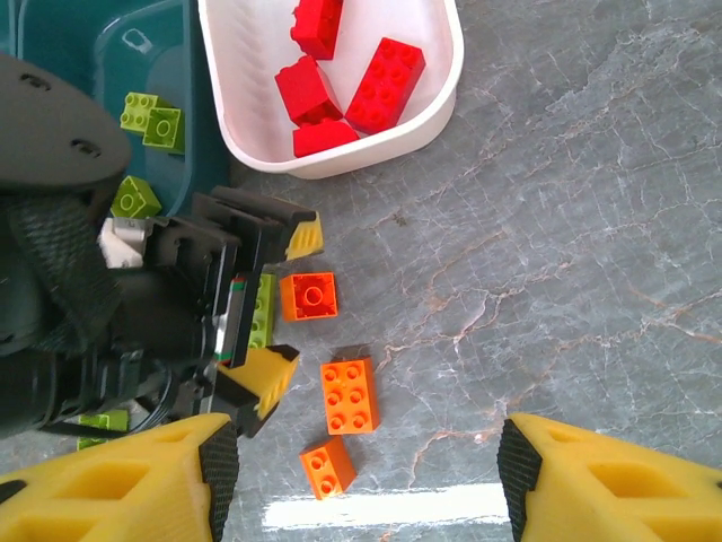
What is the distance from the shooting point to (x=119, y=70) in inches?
15.93

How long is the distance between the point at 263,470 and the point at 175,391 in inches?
7.09

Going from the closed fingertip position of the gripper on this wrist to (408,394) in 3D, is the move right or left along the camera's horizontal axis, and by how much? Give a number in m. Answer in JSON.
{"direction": "right", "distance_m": 0.030}

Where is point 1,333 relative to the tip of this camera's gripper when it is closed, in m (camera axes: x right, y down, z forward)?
(-0.096, -0.018, 0.022)

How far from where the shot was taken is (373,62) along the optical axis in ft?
1.009

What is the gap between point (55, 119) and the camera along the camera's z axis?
108 mm

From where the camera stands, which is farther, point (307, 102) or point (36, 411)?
point (307, 102)

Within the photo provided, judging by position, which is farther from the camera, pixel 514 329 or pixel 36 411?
pixel 514 329

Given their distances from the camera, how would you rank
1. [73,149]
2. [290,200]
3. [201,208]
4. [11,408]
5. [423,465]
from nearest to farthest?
[73,149], [11,408], [201,208], [423,465], [290,200]

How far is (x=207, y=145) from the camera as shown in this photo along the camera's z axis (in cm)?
31.7

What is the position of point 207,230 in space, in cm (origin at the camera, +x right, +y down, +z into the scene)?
(-6.7, -1.5, 18.6)

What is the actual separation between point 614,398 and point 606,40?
0.754 ft

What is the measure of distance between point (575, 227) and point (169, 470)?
27.8cm

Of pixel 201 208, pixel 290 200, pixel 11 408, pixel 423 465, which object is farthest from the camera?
pixel 290 200

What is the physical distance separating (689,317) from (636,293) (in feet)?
0.102

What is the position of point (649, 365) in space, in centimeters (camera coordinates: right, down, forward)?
(17.1, 5.9, 26.4)

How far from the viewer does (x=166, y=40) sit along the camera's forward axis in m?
0.392

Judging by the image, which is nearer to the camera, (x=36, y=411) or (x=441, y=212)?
(x=36, y=411)

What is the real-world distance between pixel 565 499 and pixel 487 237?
24.6 centimetres

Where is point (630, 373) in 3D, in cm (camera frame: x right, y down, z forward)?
(16.1, 6.5, 26.7)

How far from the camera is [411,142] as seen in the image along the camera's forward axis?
0.284 m

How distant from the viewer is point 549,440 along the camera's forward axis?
7.6 centimetres

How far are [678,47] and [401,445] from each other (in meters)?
0.313

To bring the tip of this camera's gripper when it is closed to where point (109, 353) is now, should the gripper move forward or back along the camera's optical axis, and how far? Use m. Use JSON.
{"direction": "forward", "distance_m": 0.065}

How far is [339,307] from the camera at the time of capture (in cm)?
32.5

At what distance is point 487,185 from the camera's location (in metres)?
0.301

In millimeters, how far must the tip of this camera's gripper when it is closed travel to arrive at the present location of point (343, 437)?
240
